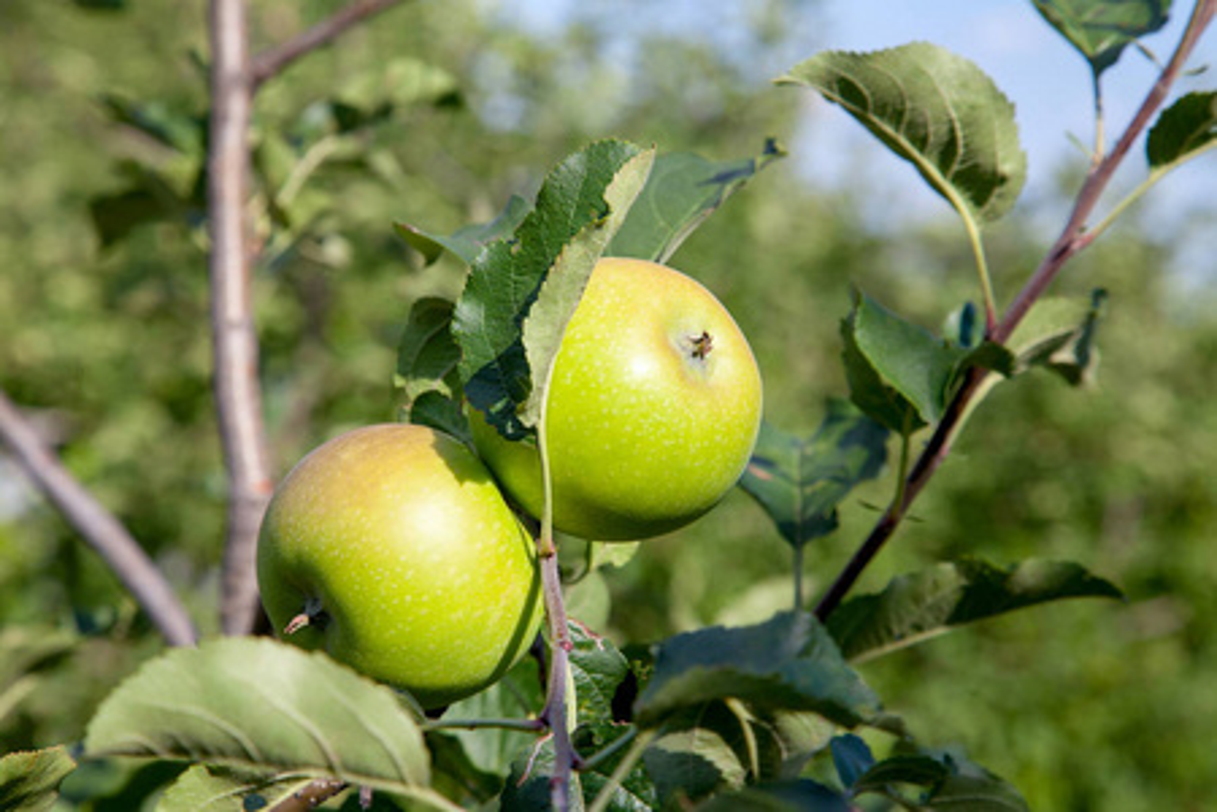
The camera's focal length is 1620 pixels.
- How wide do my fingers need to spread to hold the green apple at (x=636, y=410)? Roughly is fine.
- 7cm
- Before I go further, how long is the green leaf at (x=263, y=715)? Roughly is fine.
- 6cm
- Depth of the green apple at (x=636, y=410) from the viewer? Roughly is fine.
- 38cm
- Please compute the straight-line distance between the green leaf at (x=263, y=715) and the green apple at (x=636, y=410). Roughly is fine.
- 11cm
